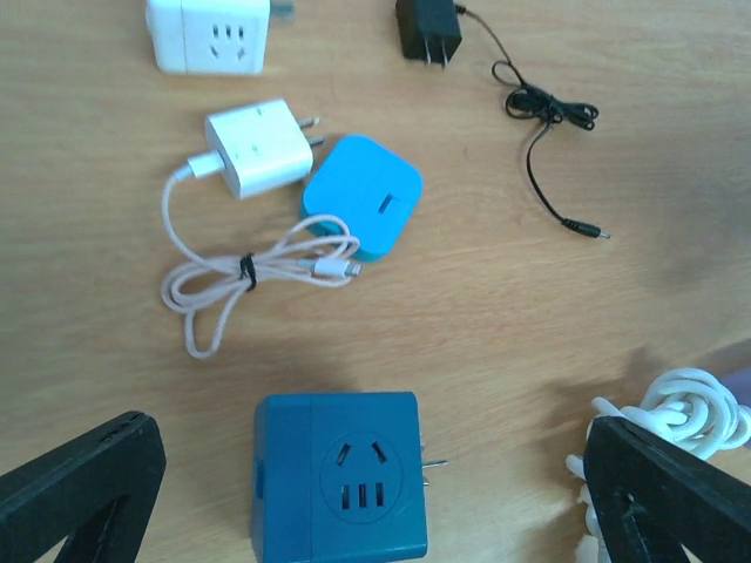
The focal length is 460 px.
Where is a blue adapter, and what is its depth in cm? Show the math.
Pixel: (337, 456)
Edge pixels: (254, 479), (422, 476)
Size in pixels = √((422 − 254)² + (479 − 476)²) = 168 px
True size ≈ 6.1 cm
Distance = focal length × true size ÷ size in pixels = 460 × 6.1 ÷ 168 = 16.7 cm
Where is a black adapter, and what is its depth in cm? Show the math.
Pixel: (428, 22)
Edge pixels: (400, 33), (460, 33)
Size in pixels = 460 − 400 = 60 px
True size ≈ 4.1 cm
Distance = focal length × true size ÷ size in pixels = 460 × 4.1 ÷ 60 = 31.4 cm
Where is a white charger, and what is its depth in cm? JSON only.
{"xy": [200, 35], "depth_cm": 23.4}
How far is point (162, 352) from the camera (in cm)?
21.3
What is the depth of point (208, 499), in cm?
19.9
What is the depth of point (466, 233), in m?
0.288
